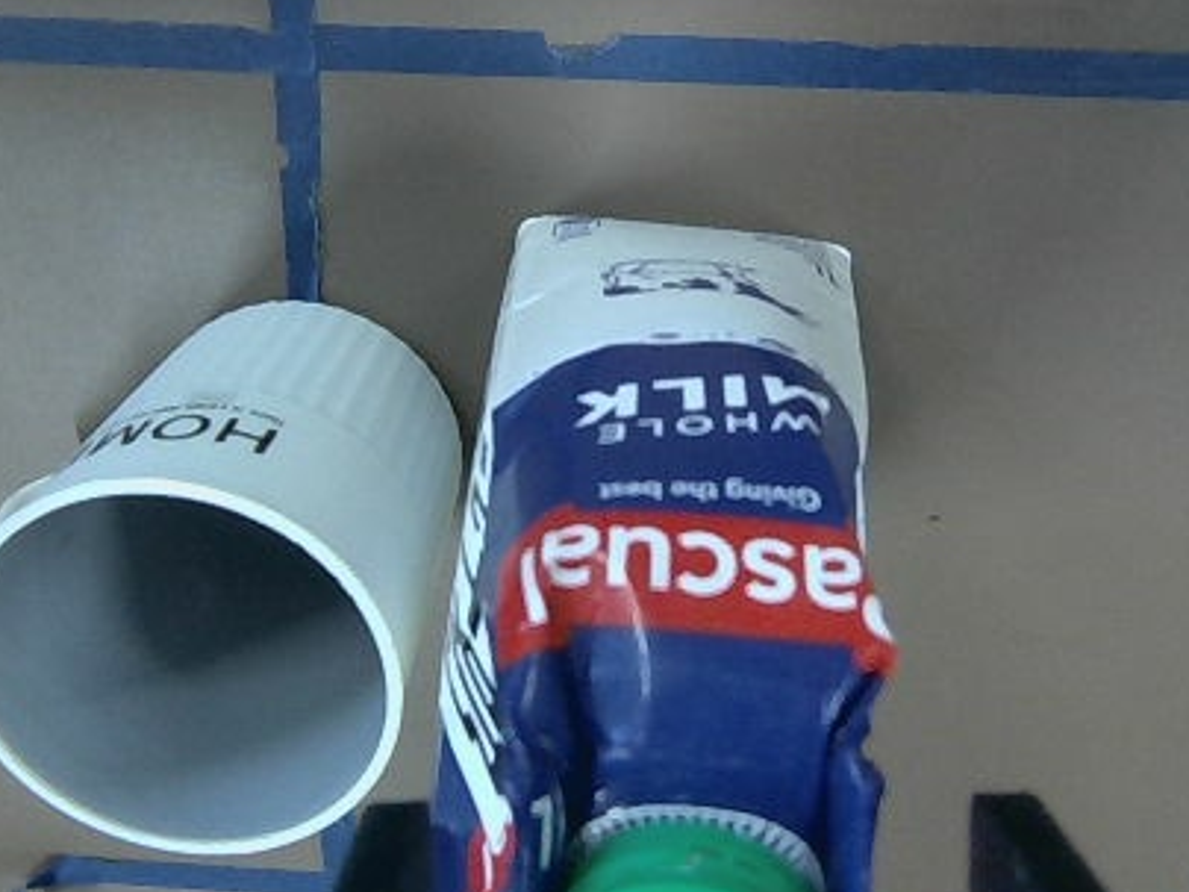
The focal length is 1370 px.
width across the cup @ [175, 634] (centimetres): 7.8
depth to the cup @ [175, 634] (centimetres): 30.8
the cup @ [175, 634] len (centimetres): 11.6
